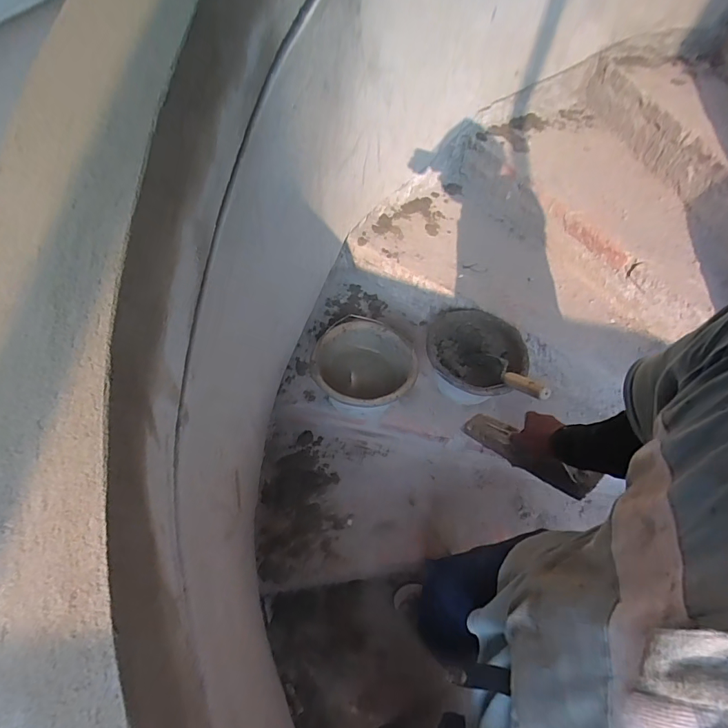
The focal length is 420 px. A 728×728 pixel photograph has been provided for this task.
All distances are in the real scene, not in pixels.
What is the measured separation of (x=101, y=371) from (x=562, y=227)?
1.23 metres

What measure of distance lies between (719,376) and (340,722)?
3.880 feet

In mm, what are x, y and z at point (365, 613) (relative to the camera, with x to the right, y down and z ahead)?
(3, 675, 1136)

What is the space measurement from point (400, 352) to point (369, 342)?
107mm

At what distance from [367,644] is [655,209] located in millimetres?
1412

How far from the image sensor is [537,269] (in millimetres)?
1230

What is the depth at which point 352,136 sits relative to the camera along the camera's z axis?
0.96 m

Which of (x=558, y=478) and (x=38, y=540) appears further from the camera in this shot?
(x=558, y=478)

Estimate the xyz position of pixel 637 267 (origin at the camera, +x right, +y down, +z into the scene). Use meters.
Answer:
(0.677, -0.240, 1.039)

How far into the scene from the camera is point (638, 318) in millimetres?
1080

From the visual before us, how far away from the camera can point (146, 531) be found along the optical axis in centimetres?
33.9

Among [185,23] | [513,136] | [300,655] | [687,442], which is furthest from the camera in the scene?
[513,136]

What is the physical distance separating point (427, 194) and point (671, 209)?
0.70 meters

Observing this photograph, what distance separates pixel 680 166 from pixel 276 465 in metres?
1.38

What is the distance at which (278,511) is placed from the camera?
43.84 inches

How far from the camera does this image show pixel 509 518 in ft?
3.79

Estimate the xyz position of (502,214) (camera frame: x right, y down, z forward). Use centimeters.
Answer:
(44.2, -47.9, 134.0)

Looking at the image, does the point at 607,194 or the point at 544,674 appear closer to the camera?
the point at 544,674

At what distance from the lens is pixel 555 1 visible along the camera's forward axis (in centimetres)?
104.2

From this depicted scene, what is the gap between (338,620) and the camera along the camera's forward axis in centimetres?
112.0

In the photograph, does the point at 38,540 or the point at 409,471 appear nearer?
the point at 38,540

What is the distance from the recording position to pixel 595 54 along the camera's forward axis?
4.231 ft

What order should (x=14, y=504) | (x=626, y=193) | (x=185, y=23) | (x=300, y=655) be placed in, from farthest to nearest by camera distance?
(x=626, y=193)
(x=300, y=655)
(x=185, y=23)
(x=14, y=504)
